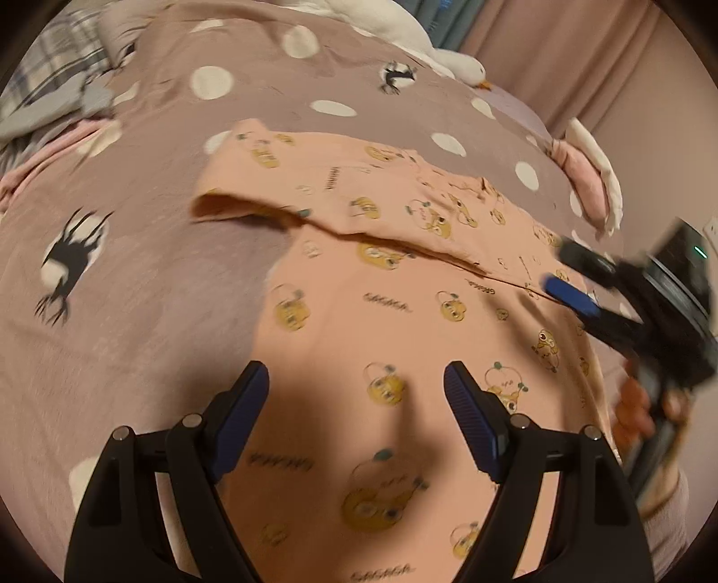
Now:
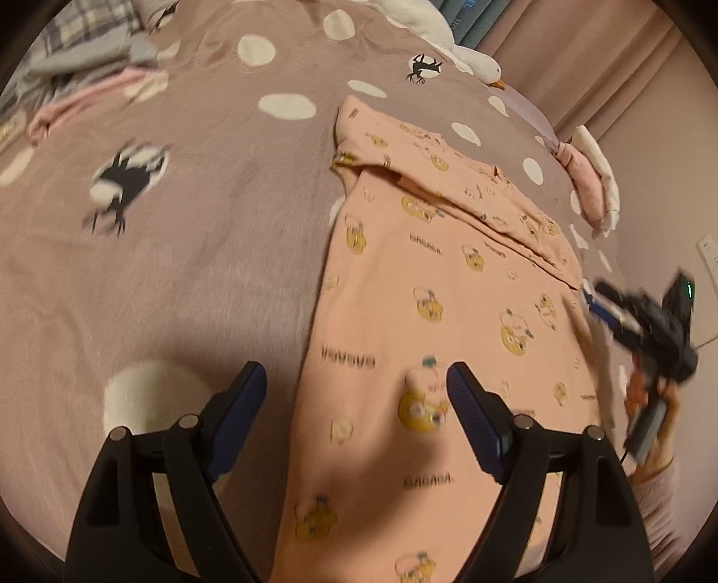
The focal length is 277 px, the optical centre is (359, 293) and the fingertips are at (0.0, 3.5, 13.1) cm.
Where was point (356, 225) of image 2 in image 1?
[291, 297]
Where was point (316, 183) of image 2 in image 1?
[254, 241]
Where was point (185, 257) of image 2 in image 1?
[120, 346]
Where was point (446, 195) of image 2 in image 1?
[414, 234]
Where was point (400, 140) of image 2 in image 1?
[361, 168]
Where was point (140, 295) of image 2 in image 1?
[85, 387]
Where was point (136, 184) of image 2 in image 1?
[78, 263]
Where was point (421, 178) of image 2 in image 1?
[383, 217]
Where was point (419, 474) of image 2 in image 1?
[371, 568]
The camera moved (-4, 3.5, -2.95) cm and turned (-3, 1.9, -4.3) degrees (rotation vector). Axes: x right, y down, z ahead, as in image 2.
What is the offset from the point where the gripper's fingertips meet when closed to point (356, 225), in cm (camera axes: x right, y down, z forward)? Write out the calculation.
Same point in image 1: (291, 297)
Lens distortion: small
Without the rotation = (291, 297) rotated by (3, -1.9, 4.3) degrees = (282, 277)
Disparity in x = 282 − 356 = -74 px
Pixels from centre = 282 − 359 = -77 px
Depth = (focal length × move right − pixels from centre × move ahead) / disparity = (277 × (-4) − (-77) × (-2.95)) / (-74) = (-1108 − 227.15) / (-74) = -1335.15 / (-74) = 18.0 cm
Right of the camera ≈ -0.2 cm
Down from the camera ≈ -4.6 cm
From the fingertips = (right, down, depth) − fingertips = (-0.2, -4.6, 18.0) − (0.0, 3.5, 13.1) = (-0.2, -8.1, 4.9) cm
Would closing now pinch that exact spot? no
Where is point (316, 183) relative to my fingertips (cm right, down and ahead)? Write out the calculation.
Same point in image 1: (254, 241)
Lens distortion: small
Without the rotation = (254, 241) rotated by (3, -1.9, 4.3) degrees = (247, 217)
Disparity in x = 247 − 316 = -69 px
Pixels from centre = 247 − 359 = -112 px
Depth = (focal length × move right − pixels from centre × move ahead) / disparity = (277 × (-4) − (-112) × (-2.95)) / (-69) = (-1108 − 330.4) / (-69) = -1438.4 / (-69) = 20.8 cm
Right of the camera ≈ -3.5 cm
Down from the camera ≈ -8.9 cm
From the fingertips = (right, down, depth) − fingertips = (-3.5, -8.9, 20.8) − (0.0, 3.5, 13.1) = (-3.5, -12.4, 7.7) cm
Would closing now pinch that exact spot? no
